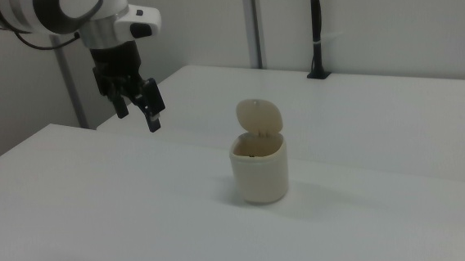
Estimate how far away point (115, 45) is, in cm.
79.3
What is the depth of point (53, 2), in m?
0.651
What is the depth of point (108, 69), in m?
0.811
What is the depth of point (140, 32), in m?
0.780
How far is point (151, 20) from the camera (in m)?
0.777
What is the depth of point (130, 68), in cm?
82.1
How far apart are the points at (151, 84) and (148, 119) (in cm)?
7.2
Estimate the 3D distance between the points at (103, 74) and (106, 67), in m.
0.019
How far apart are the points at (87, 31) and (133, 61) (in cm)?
8.7
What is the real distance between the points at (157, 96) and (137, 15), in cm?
13.3
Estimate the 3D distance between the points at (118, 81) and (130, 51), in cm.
6.9
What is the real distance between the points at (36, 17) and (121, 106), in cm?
29.2
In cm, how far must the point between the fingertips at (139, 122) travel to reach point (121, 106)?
4.9
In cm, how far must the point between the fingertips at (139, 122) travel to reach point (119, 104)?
5.2
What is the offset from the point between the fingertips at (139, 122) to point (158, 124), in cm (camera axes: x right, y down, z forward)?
4.2, 0.9, -3.7
